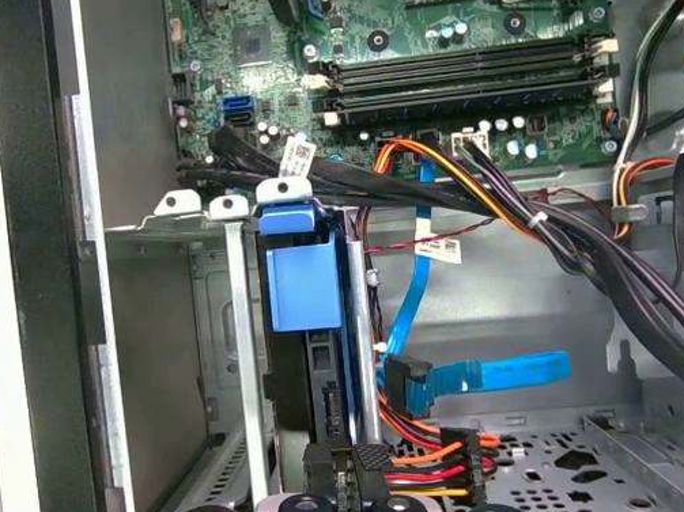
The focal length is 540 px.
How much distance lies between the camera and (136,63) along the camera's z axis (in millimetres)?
256

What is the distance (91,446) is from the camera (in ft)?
0.511

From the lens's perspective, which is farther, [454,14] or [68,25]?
[454,14]

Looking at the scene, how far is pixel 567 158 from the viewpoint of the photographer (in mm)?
304

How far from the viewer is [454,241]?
0.267m

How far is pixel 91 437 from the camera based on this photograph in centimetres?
15.6

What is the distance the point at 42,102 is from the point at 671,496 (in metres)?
0.271

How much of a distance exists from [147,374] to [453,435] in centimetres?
13.5

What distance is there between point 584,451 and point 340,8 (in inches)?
10.73

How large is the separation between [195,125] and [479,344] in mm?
209

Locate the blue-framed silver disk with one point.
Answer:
(291, 270)

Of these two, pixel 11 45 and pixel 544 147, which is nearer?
pixel 11 45

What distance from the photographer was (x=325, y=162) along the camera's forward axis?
0.794 feet

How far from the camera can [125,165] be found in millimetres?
229

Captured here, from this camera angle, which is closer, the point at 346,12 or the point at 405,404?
the point at 405,404

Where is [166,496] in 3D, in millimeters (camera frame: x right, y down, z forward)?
(-78, 107, 233)

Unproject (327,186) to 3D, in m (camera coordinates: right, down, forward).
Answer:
(-0.007, -0.031, 0.244)

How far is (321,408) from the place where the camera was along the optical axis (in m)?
0.173
